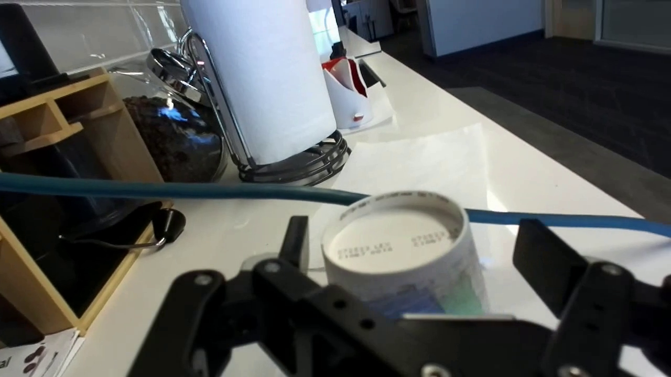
For my depth test, please say which of the point at x=441, y=26 and the point at x=177, y=236 is the farther object.
=> the point at x=441, y=26
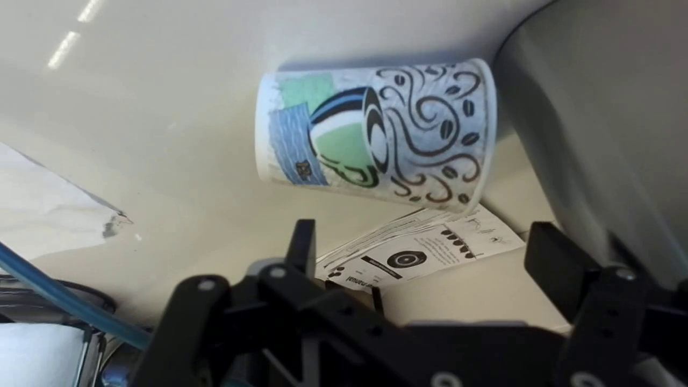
For my depth test, please say which of the point at x=104, y=279 and the point at x=66, y=192 is the farther object.
=> the point at x=104, y=279
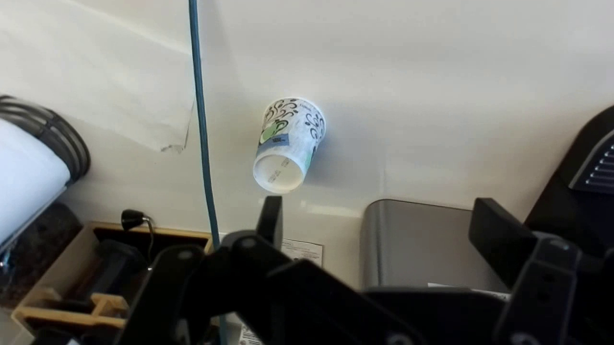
For my depth test, please say which of the cup @ x=292, y=131 and the point at x=434, y=248 is the farther object.
=> the point at x=434, y=248
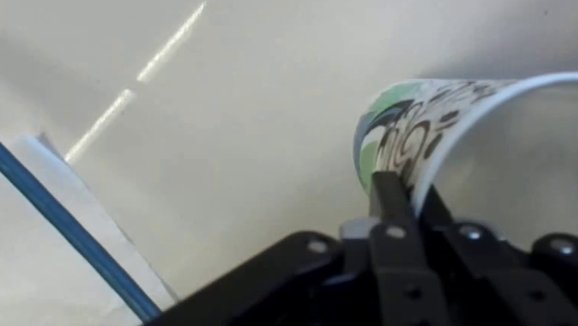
For my depth test, please say which of the cup @ x=414, y=126 and the point at x=44, y=158 is the farther object.
=> the point at x=44, y=158
